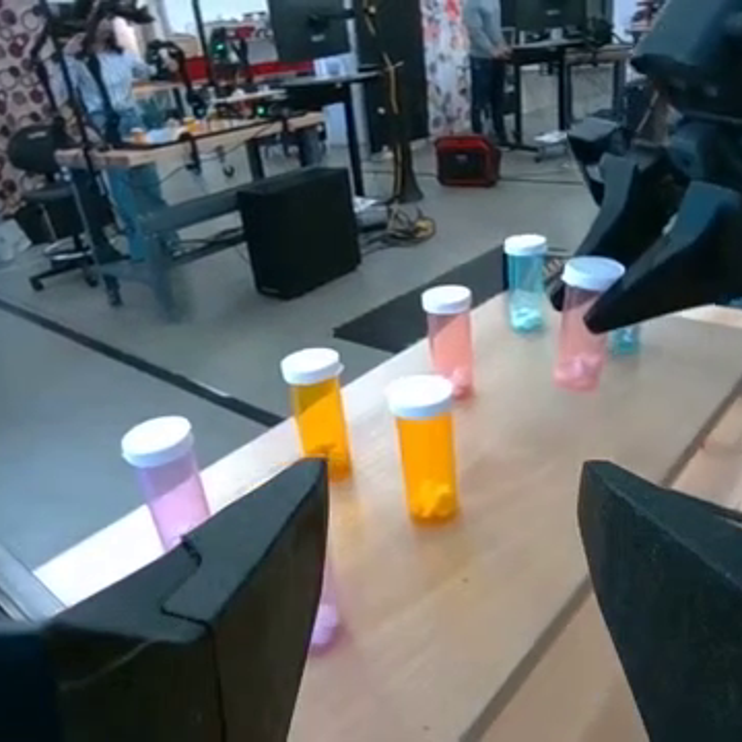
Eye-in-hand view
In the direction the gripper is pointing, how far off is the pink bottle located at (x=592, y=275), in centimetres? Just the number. 20.3
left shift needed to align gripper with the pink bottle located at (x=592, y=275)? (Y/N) N.
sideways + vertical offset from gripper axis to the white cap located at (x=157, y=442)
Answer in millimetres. left 106, down 55
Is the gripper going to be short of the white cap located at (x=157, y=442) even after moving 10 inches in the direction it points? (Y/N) N.
